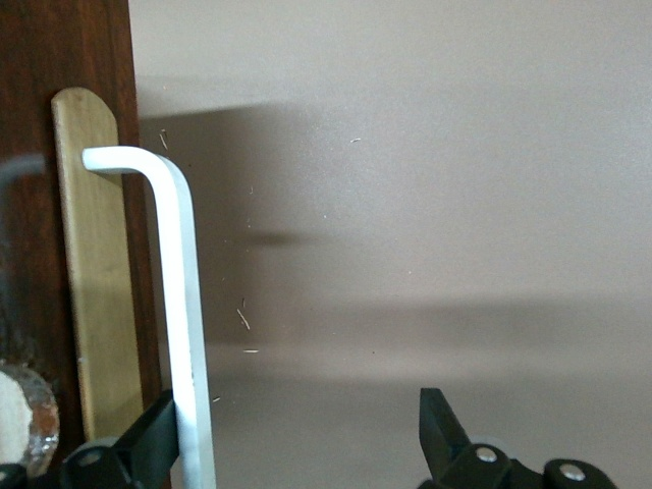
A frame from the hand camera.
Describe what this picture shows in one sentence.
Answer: A white curved handle on a light wooden strip is fixed to a dark wood-grained panel at the left, with black gripper fingers at the bottom and a plain, pale greyish surface scattered with tiny bits of debris behind.
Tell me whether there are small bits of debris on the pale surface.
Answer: Yes, a few tiny slivers.
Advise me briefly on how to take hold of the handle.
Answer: Grip the long straight part.
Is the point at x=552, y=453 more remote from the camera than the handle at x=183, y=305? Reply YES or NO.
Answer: YES
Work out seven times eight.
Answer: Seven times eight is 56.
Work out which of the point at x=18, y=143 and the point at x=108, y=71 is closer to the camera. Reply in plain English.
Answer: When the point at x=18, y=143 and the point at x=108, y=71 are compared by distance to the camera, the closer is the point at x=18, y=143.
